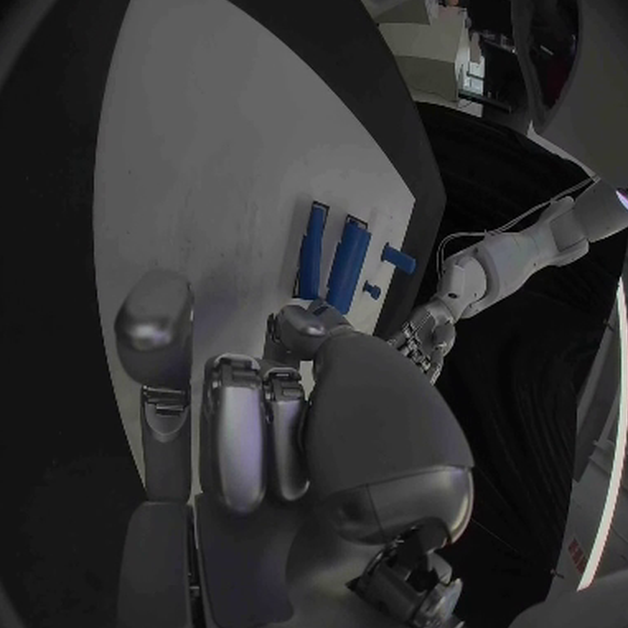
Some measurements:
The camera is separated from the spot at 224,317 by 13 centimeters.
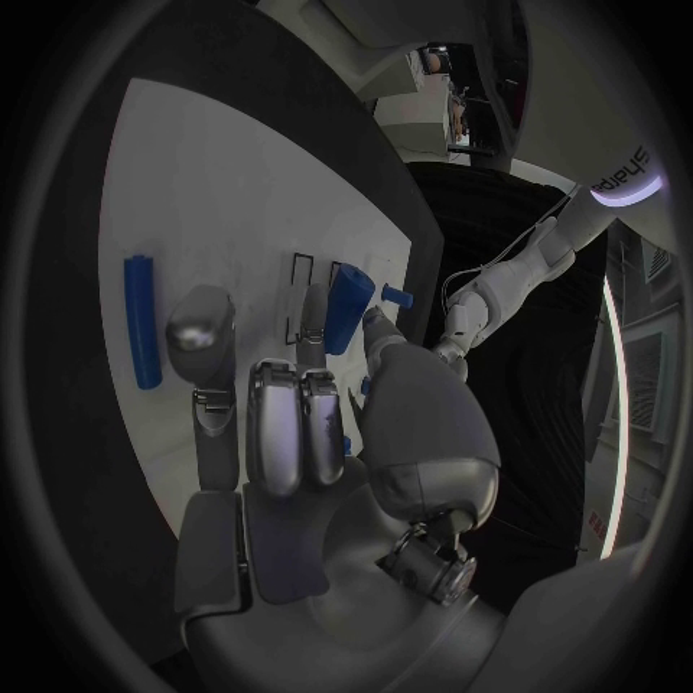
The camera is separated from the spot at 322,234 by 16 centimeters.
